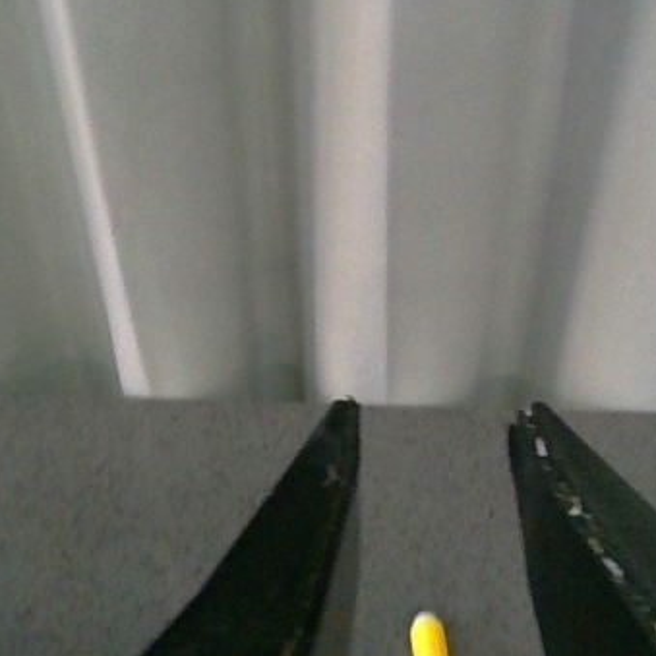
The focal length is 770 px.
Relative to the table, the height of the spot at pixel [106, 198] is 16 cm.
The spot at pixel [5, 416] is 0 cm above the table.
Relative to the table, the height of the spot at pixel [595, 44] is 24 cm.
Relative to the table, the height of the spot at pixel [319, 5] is 26 cm.
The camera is 35 cm above the table.
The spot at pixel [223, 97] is 21 cm above the table.
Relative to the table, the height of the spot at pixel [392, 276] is 11 cm.
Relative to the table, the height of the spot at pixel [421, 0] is 27 cm.
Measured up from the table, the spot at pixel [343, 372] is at 2 cm.
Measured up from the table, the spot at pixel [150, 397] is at 0 cm.
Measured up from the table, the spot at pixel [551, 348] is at 3 cm.
